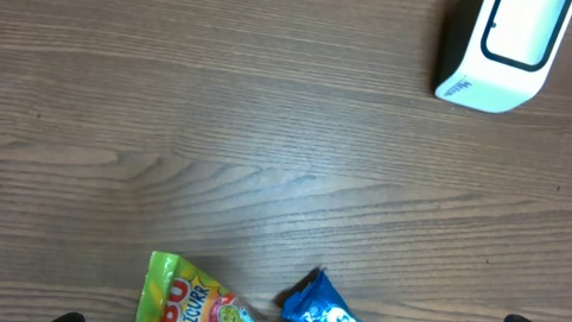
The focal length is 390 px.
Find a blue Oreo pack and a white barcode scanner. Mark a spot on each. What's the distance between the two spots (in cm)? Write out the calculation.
Blue Oreo pack: at (316, 307), depth ≈ 34.9 cm
White barcode scanner: at (512, 18), depth ≈ 34.9 cm
Gap across the image ≈ 31.8 cm
Depth gap = 34.9 − 34.9 = 0.0 cm
Total distance = √(gap across the image² + depth gap²) = √(31.8² + 0.0²) = 31.8 cm
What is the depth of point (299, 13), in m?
0.391
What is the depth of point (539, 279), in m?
0.430
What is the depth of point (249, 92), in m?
0.379
